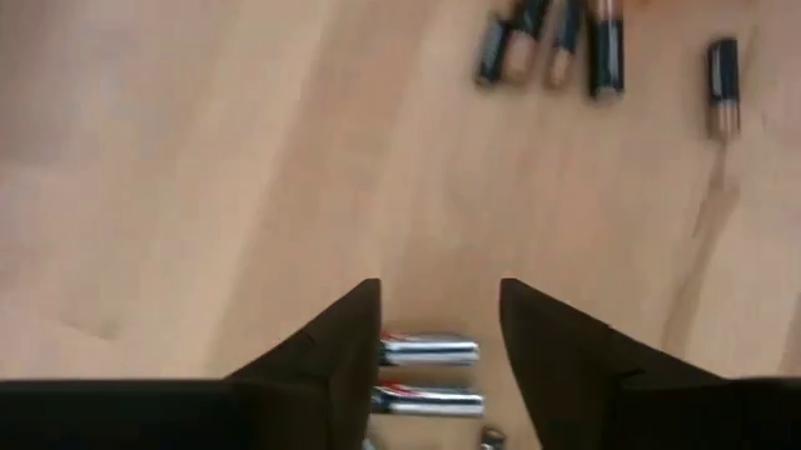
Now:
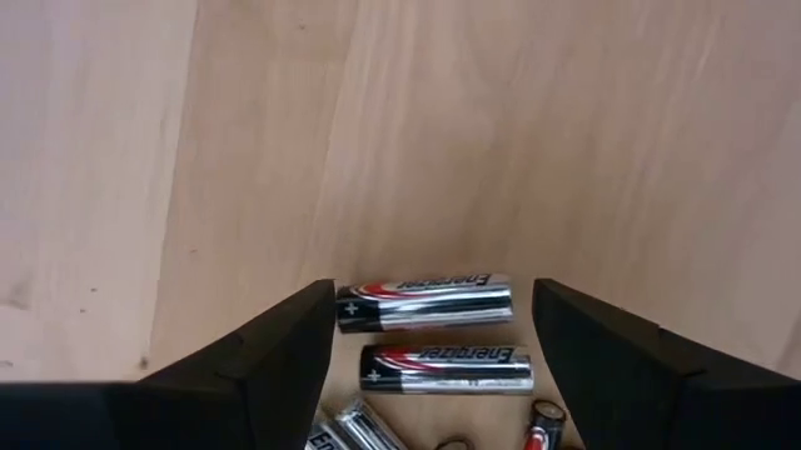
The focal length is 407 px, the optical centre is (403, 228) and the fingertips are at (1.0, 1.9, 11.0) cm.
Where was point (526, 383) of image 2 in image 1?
[478, 408]
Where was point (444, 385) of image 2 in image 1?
[424, 408]
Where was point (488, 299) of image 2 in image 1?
[456, 348]
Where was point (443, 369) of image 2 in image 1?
[424, 397]
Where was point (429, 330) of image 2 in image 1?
[415, 371]
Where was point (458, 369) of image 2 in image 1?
[433, 398]
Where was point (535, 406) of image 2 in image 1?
[484, 430]
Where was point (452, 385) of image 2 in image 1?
[429, 408]
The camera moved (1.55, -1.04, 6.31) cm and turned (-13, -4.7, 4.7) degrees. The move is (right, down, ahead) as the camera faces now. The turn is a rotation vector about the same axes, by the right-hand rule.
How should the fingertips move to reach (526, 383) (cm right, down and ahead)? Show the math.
In image 1: (478, 408)
Lens distortion: small
Without the rotation = (478, 408) rotated by (13, 4.7, -4.7) degrees = (517, 301)
Parallax in y = 301 − 383 = -82 px
Pixels from centre = 301 − 228 = 73 px
Depth = (focal length × move down − pixels from centre × move ahead) / parallax = (407 × (-1.04) − 73 × 6.31) / (-82) = (-423.28 − 460.63) / (-82) = -883.91 / (-82) = 10.8 cm
Right of the camera = (x − centre x) × depth / focal length = (526 − 403) × 10.8 / 407 = 3.3 cm
Down from the camera = (y − centre y) × depth / focal length = (383 − 228) × 10.8 / 407 = 4.1 cm
From the fingertips = (right, down, depth) − fingertips = (3.3, 4.1, 10.8) − (1.0, 1.9, 11.0) = (2.3, 2.2, -0.2) cm
Between the fingers? no
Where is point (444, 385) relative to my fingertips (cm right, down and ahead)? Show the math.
In image 1: (424, 408)
Lens distortion: small
Without the rotation = (424, 408) rotated by (13, 4.7, -4.7) degrees = (465, 304)
Parallax in y = 304 − 385 = -81 px
Pixels from centre = 304 − 228 = 76 px
Depth = (focal length × move down − pixels from centre × move ahead) / parallax = (407 × (-1.04) − 76 × 6.31) / (-81) = (-423.28 − 479.56) / (-81) = -902.84 / (-81) = 11.1 cm
Right of the camera = (x − centre x) × depth / focal length = (444 − 403) × 11.1 / 407 = 1.1 cm
Down from the camera = (y − centre y) × depth / focal length = (385 − 228) × 11.1 / 407 = 4.3 cm
From the fingertips = (right, down, depth) − fingertips = (1.1, 4.3, 11.1) − (1.0, 1.9, 11.0) = (0.1, 2.4, 0.1) cm
Between the fingers? no
